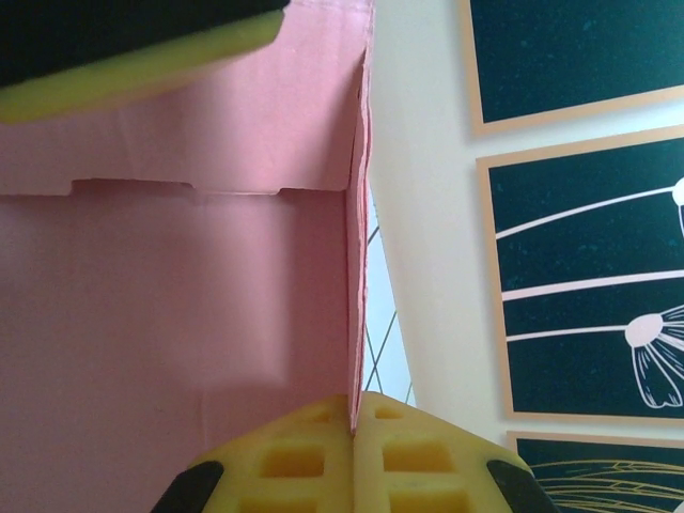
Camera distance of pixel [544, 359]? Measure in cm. 48.0 centimetres.
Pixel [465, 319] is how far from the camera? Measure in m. 0.486 metres.
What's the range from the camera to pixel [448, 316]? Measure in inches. 19.3 inches.
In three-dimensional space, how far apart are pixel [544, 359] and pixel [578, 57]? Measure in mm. 314 millimetres.
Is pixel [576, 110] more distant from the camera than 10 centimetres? Yep.
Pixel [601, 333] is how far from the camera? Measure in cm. 44.8 centimetres.
